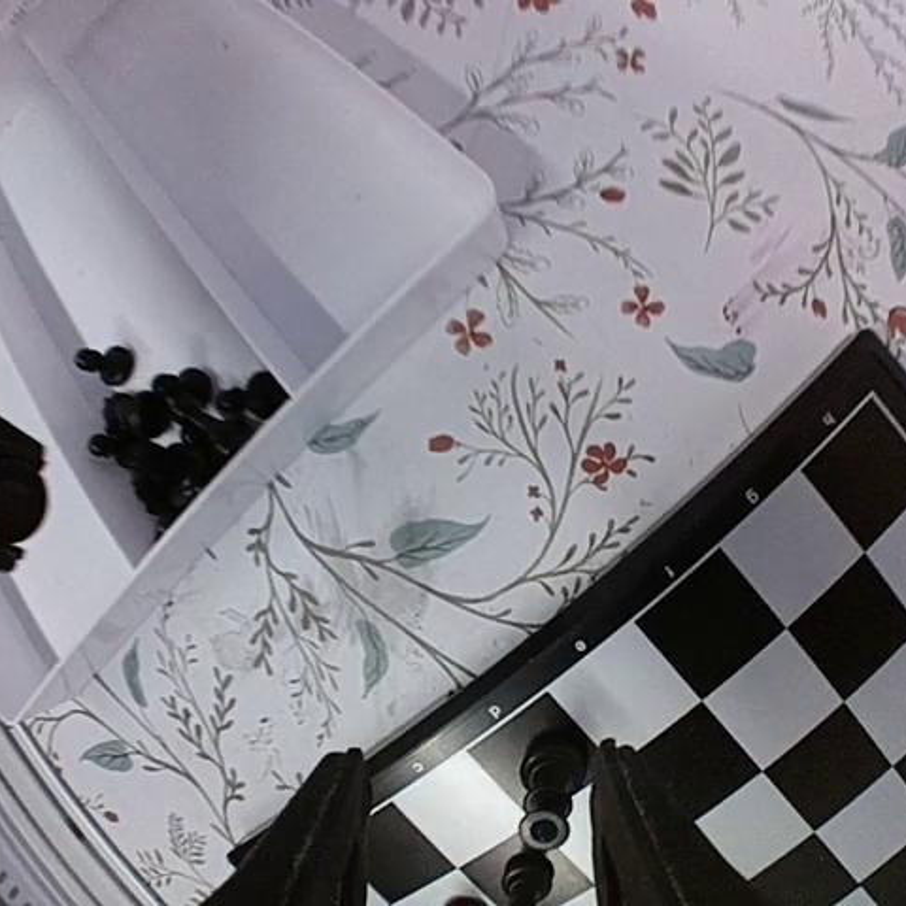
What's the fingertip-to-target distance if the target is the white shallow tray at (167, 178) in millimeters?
~241 millimeters.
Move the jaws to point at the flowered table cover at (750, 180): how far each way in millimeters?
91 millimeters to the right, 88 millimeters up.
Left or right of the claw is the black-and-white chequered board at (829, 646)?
Right.
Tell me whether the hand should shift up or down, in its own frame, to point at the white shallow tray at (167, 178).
Up.
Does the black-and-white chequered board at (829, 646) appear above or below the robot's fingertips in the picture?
Above.
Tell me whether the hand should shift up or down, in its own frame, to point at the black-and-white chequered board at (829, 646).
Down.
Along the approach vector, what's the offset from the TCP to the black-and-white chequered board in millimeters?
~57 millimeters.
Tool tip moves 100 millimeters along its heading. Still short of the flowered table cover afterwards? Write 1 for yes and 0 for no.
1
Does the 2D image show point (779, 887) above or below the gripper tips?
Below.
